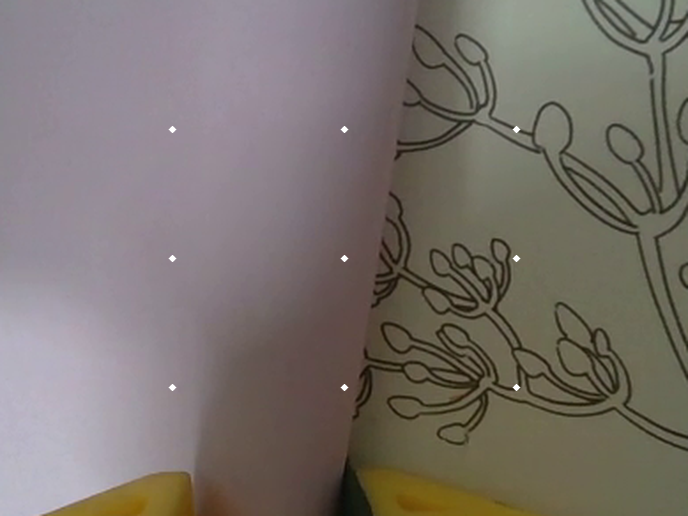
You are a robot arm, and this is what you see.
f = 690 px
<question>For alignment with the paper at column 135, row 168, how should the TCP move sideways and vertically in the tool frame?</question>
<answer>0.019 metres to the left; 0.039 metres up</answer>
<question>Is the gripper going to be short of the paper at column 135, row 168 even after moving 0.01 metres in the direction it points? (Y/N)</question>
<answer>Y</answer>
